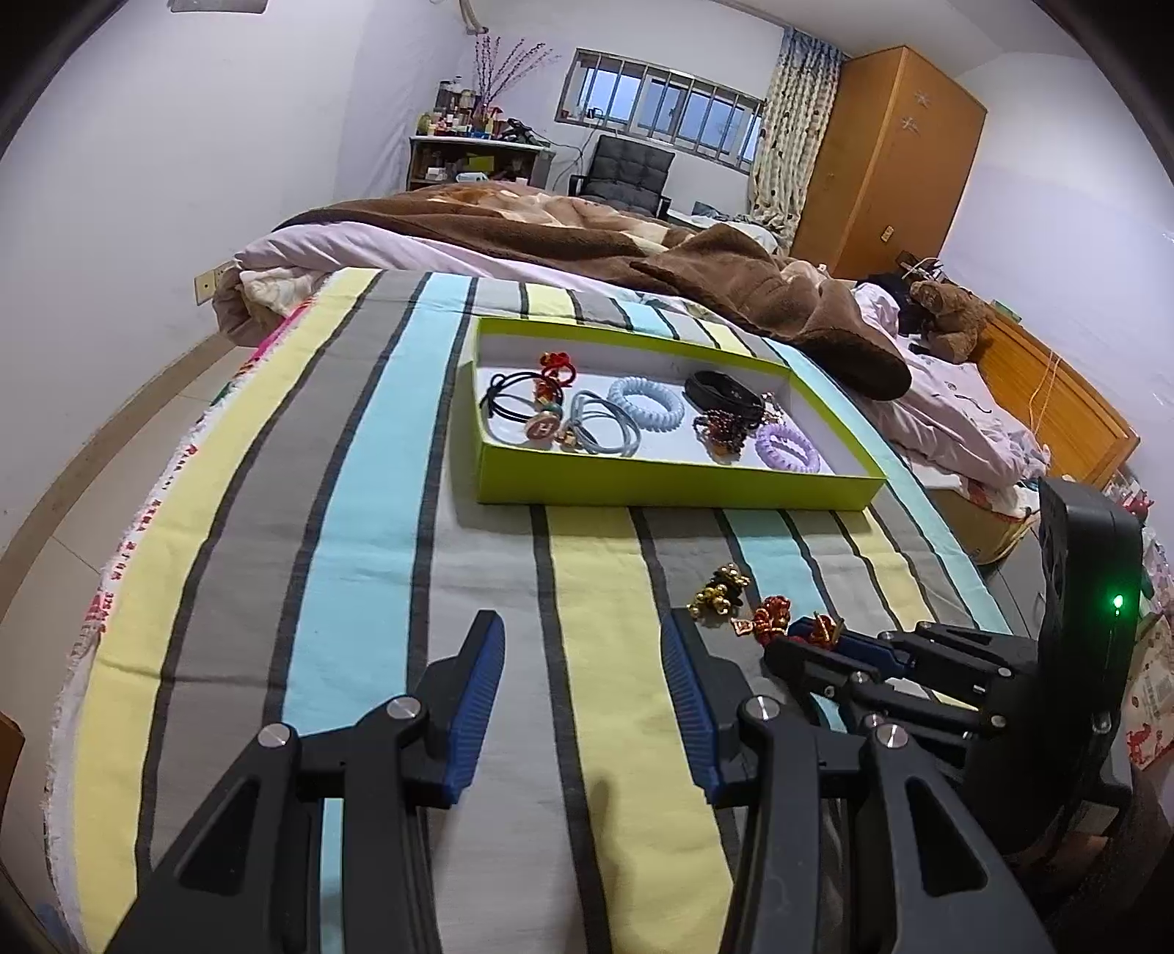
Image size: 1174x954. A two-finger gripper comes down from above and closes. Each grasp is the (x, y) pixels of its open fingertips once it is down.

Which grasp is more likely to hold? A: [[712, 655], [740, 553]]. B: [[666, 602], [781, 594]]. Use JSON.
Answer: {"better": "A", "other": "slips"}

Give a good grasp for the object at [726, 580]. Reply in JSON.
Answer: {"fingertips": [[690, 569], [755, 625]]}

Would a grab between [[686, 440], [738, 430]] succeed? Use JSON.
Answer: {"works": true}

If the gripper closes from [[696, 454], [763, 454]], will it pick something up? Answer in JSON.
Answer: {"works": false, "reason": "slips"}

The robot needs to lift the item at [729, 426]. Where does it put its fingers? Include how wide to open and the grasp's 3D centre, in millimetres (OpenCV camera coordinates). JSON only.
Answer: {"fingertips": [[686, 440], [752, 440]], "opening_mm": 60, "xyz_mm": [95, -44, 292]}

